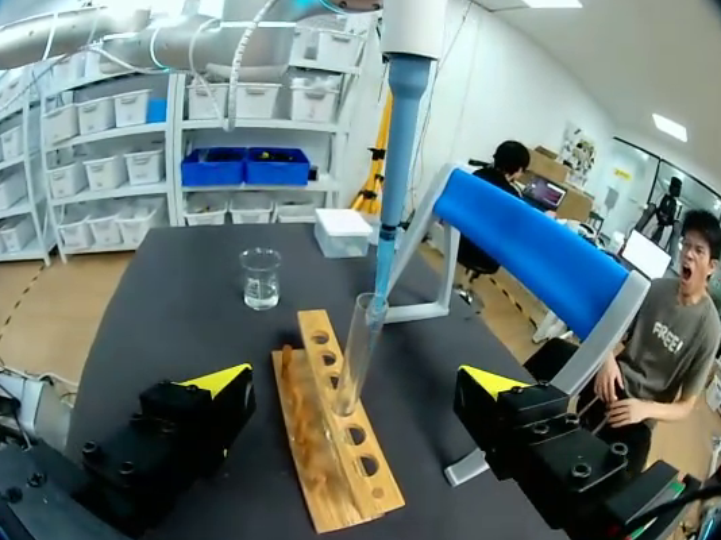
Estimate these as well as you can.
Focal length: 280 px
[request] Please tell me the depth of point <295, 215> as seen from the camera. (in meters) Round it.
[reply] 2.05 m
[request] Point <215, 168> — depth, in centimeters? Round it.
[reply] 151 cm
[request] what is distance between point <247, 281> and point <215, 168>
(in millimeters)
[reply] 1458 mm
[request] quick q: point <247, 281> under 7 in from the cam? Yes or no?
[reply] no
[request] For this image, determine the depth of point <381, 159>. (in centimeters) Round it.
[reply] 184 cm
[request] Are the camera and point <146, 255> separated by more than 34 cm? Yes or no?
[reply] yes
